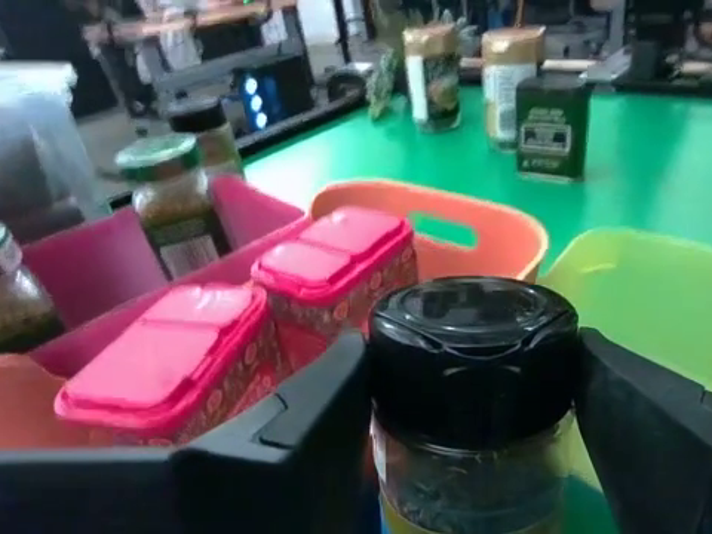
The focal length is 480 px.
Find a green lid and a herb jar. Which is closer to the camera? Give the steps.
Green lid: pixel (162, 156), depth: about 26.2 cm
Herb jar: pixel (475, 334), depth: about 8.6 cm
Depths: 8.6 < 26.2
Closer: herb jar
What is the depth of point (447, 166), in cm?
49.1
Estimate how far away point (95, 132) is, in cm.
381.4
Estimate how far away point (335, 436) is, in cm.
7.2
